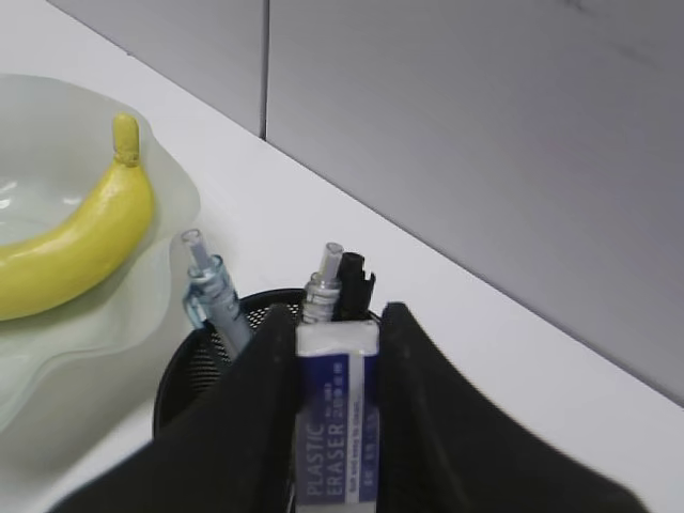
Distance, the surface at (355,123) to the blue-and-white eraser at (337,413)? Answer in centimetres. 22.3
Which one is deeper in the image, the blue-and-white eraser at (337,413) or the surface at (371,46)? surface at (371,46)
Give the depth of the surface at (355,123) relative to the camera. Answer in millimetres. 307
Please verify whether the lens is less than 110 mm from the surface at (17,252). no
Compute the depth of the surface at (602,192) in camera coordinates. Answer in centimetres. 24.0
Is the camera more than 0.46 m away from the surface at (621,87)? no
